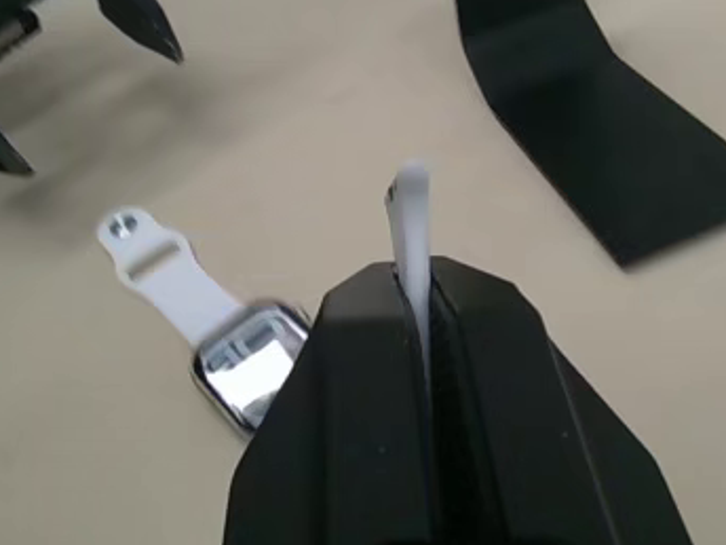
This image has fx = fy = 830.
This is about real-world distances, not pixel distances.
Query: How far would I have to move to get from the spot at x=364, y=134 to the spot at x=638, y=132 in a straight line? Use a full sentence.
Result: The 3D distance between the spot at x=364, y=134 and the spot at x=638, y=132 comes to 9.7 cm.
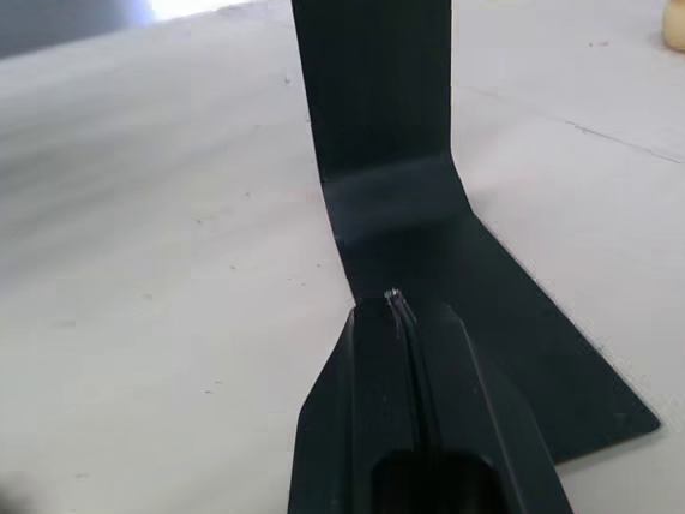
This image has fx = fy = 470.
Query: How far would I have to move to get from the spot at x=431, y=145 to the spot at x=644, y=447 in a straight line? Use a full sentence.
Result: The 3D distance between the spot at x=431, y=145 and the spot at x=644, y=447 comes to 11.3 cm.
